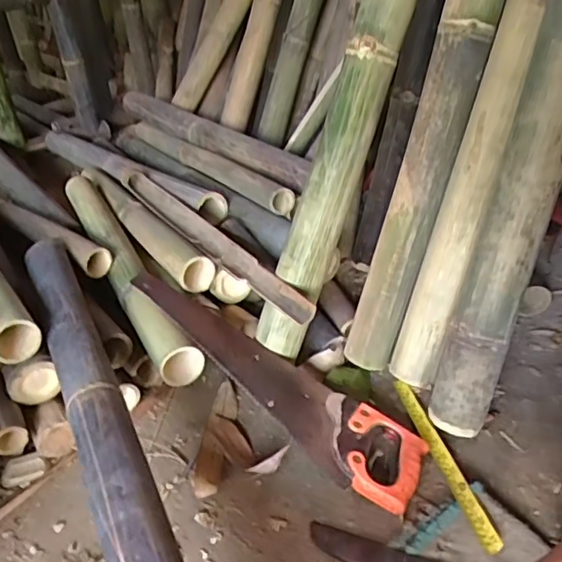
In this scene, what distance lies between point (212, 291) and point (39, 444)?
348 mm

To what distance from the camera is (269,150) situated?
116.7 cm

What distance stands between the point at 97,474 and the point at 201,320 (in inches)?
11.81

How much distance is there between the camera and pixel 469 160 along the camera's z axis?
76.2cm

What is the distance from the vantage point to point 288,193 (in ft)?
3.347

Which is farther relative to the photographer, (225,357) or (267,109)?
(267,109)

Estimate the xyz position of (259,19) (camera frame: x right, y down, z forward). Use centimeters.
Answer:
(-5.6, -66.9, 148.6)

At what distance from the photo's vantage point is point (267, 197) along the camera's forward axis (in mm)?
1049

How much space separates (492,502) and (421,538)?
3.72 inches

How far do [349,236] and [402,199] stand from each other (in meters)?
0.355

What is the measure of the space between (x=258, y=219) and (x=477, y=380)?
0.483m

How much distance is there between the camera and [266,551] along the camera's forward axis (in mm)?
666

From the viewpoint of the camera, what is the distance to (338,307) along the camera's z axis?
946 millimetres

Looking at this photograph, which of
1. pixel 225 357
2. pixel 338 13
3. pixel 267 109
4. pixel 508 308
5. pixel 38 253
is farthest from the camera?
pixel 267 109

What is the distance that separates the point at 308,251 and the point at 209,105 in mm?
1043

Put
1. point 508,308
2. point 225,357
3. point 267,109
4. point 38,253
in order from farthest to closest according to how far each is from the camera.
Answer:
point 267,109 > point 38,253 > point 225,357 > point 508,308

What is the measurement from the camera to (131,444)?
0.639 metres

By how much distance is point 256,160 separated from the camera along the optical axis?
46.75 inches

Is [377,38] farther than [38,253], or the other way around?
[38,253]

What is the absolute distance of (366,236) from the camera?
109.3 cm

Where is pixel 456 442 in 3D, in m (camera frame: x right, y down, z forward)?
(0.230, 0.213, 0.764)

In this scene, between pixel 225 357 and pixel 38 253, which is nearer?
pixel 225 357

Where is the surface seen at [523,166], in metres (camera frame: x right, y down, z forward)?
(0.279, -0.131, 0.667)
